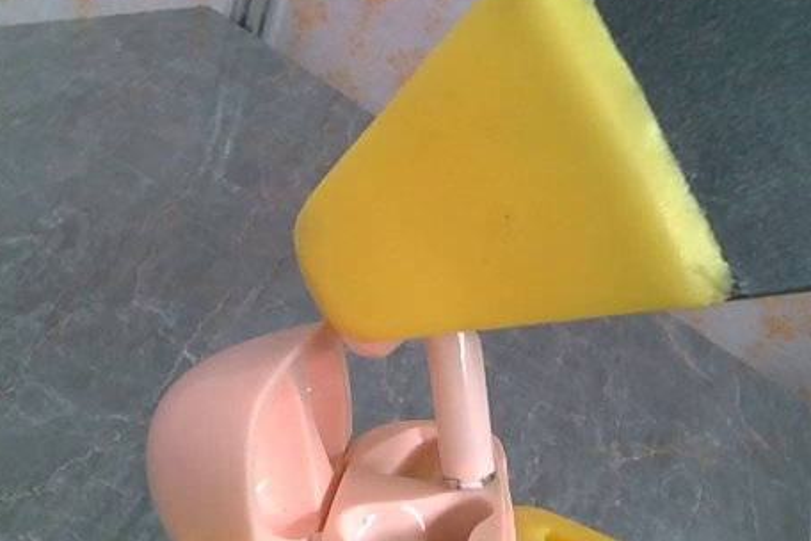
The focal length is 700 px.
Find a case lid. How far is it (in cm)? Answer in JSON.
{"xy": [249, 433], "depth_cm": 6.4}
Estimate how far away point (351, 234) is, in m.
0.072
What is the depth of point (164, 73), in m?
0.595
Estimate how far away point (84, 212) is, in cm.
43.1
